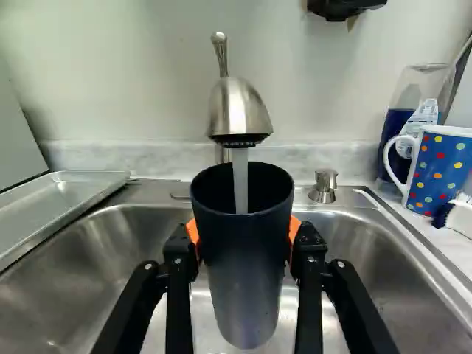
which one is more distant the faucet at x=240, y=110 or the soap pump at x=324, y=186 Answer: The soap pump
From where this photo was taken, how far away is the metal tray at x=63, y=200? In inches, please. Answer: ~15.2 in
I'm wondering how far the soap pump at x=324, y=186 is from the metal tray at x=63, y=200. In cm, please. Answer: ~56.0 cm
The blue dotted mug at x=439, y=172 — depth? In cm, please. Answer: ~27.4 cm
